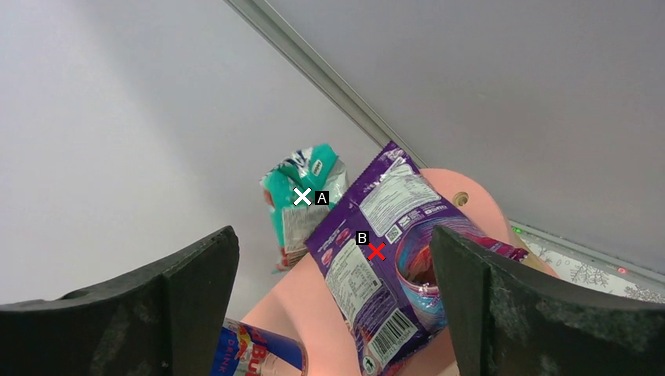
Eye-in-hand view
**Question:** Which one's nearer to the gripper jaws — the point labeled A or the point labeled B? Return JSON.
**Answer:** {"value": "point labeled B"}

